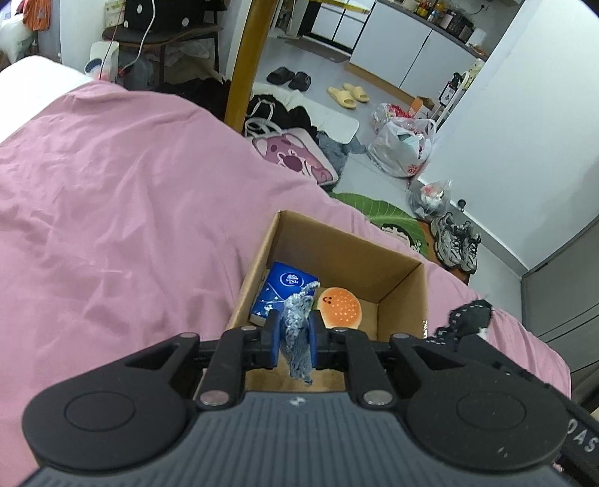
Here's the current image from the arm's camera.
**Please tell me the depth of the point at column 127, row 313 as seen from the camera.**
8.7 in.

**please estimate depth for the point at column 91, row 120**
About 13.0 in.

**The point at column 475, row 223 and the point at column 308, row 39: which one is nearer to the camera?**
The point at column 475, row 223 is in front.

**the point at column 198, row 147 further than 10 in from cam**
Yes

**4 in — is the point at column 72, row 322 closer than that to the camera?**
No

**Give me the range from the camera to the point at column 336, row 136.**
I'd estimate 48.9 in.

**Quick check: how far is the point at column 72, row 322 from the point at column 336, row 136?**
The distance is about 50.2 in.

